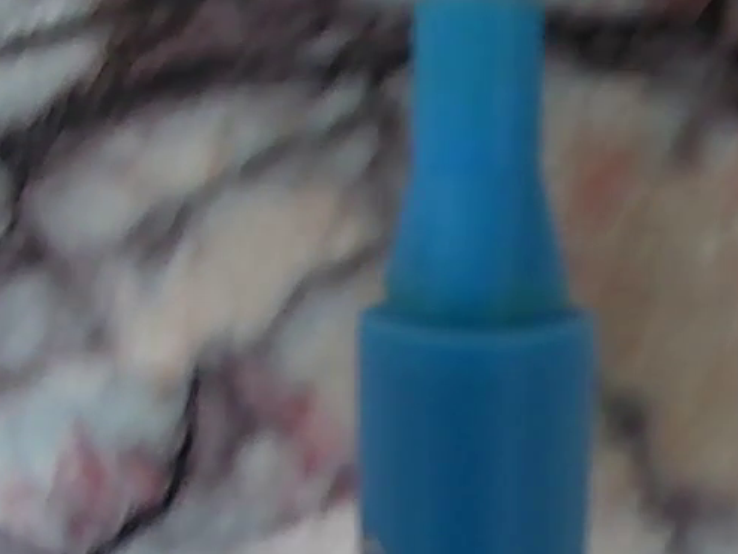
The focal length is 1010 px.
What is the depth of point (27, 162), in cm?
14.3
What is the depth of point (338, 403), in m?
0.137
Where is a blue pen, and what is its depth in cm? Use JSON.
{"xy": [472, 356], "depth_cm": 5.3}
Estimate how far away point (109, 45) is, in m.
0.144
